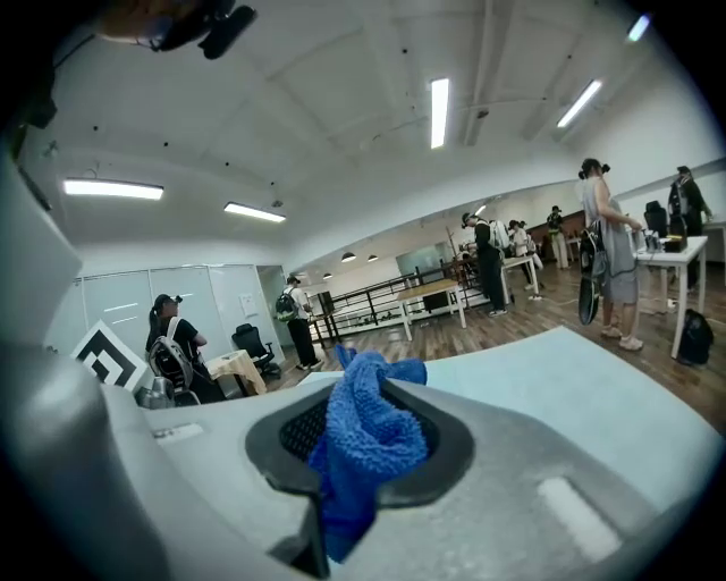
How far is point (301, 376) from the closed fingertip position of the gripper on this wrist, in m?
2.996

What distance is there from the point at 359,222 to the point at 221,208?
298.5cm

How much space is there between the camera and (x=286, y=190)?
315.4cm

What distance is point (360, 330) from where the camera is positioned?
13.748ft

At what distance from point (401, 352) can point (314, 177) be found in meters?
3.734

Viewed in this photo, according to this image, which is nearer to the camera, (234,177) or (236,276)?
(234,177)

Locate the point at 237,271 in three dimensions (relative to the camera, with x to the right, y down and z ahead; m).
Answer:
(-2.636, -0.422, 3.053)

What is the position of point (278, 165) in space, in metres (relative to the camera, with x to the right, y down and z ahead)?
(-1.547, -2.280, 2.454)

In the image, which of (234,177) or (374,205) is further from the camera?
(374,205)

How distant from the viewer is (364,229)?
3.697 metres

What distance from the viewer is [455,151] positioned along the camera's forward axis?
2824mm

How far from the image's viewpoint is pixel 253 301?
3257 millimetres

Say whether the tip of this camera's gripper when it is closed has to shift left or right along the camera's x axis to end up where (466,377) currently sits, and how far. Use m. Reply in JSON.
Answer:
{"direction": "right", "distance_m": 0.331}

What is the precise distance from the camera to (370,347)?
297.1cm

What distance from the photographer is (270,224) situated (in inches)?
162.80

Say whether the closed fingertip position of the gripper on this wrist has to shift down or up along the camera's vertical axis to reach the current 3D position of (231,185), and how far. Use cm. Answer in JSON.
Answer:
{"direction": "up", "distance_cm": 200.8}

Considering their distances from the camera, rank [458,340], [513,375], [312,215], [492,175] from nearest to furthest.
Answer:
[513,375]
[458,340]
[492,175]
[312,215]

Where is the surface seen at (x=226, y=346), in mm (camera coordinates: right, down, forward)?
(-2464, 972, 2474)

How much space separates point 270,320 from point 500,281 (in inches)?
181.46

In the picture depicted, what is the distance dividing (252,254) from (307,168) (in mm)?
2229

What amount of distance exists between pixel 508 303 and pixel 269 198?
208.53 inches

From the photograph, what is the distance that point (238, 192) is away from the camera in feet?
8.502

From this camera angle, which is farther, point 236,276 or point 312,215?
point 312,215

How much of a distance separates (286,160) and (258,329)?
318.5 cm

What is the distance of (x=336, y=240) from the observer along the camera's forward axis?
12.850ft

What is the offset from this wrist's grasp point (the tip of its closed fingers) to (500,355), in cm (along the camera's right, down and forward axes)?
(48.1, 16.9, 37.6)

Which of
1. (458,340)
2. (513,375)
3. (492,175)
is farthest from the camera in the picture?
(492,175)
